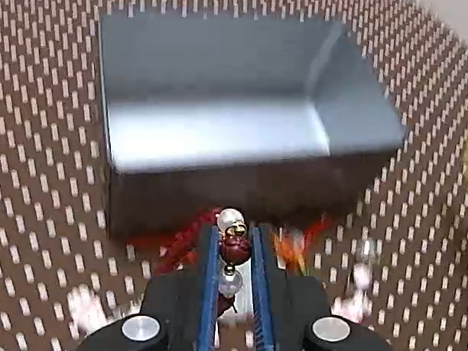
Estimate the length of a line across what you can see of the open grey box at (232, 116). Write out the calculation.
Actual size ≈ 16.3 cm
Edge pixels: (104, 124), (394, 108)
Size in pixels = √((394 − 104)² + (124 − 108)²) = 290 px
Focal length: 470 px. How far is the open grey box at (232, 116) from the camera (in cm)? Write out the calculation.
Distance from the camera = focal length × actual size / size in pixels = 470 × 16.3 / 290 = 26.4 cm
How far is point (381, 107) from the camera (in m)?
0.245
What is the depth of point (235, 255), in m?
0.125
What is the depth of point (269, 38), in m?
0.273
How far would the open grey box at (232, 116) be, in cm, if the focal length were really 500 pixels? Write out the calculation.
Distance from the camera = focal length × actual size / size in pixels = 500 × 16.3 / 290 = 28.1 cm
